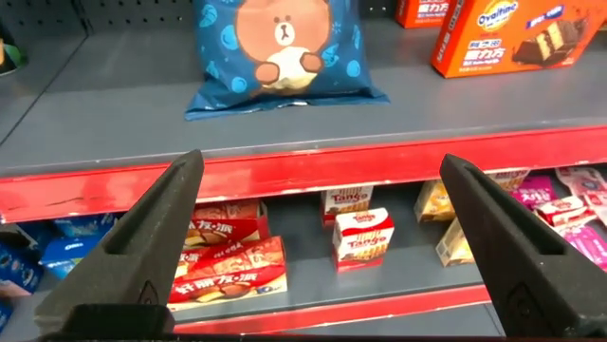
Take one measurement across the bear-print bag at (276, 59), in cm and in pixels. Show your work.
Physical size ≈ 15.7 cm
Opposite edges: (202, 59), (365, 59)
Apparent size = 365 − 202 = 163 px
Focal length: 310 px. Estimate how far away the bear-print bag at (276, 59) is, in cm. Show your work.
Depth = focal length × physical size ÷ apparent size = 310 × 15.7 ÷ 163 = 29.9 cm
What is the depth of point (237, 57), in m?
0.280
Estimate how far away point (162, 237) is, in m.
0.085
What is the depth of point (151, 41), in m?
0.432
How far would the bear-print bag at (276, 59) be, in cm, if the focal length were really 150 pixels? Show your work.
Depth = focal length × physical size ÷ apparent size = 150 × 15.7 ÷ 163 = 14.4 cm
